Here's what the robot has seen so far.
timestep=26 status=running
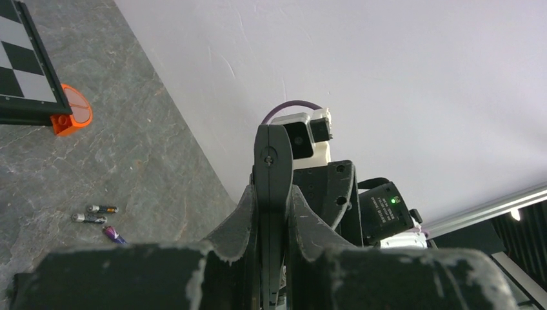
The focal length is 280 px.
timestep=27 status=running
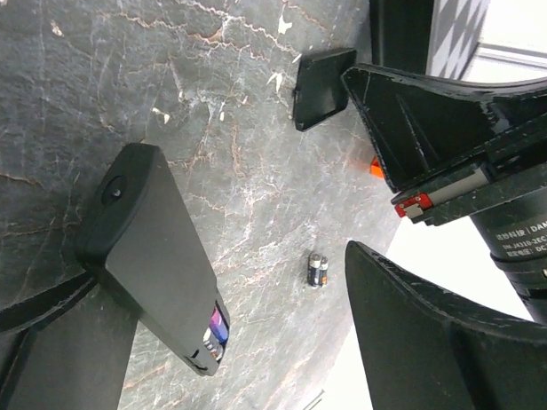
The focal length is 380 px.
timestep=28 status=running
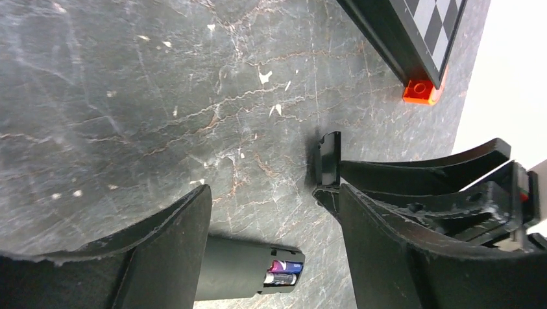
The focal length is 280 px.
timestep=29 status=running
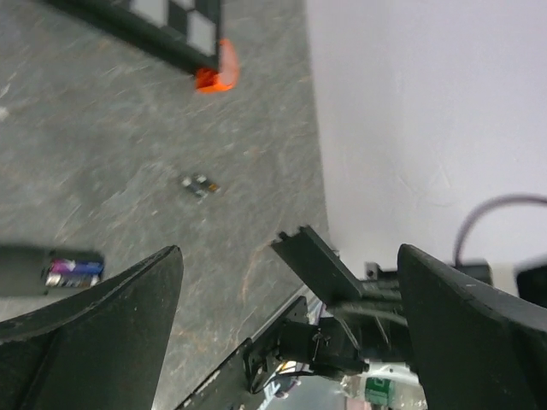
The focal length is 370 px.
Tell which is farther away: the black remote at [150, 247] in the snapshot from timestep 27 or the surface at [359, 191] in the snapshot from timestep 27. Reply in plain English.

The surface at [359, 191] in the snapshot from timestep 27 is the more distant one.

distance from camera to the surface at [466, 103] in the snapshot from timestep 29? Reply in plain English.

About 0.664 metres.

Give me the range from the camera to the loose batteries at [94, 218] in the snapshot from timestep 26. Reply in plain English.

That's 0.359 metres.

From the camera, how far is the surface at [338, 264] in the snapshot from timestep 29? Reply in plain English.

It's about 0.219 metres away.

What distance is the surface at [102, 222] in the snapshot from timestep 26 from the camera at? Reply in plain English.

0.368 metres.

